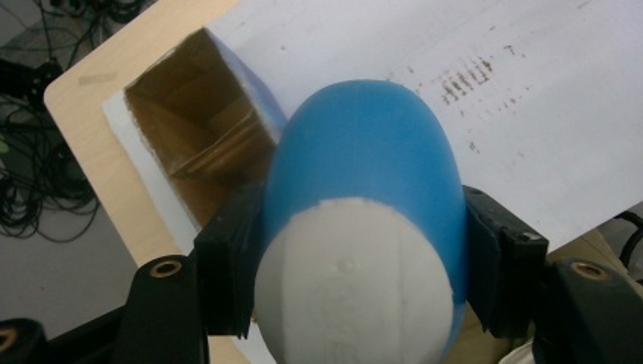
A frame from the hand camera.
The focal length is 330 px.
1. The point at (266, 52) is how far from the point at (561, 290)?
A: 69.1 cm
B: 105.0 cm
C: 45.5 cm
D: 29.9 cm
C
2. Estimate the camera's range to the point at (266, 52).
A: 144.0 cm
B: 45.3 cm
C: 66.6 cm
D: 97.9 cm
B
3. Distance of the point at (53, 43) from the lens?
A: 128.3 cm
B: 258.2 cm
A
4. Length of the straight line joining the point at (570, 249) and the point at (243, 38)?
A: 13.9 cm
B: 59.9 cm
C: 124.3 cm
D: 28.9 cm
B
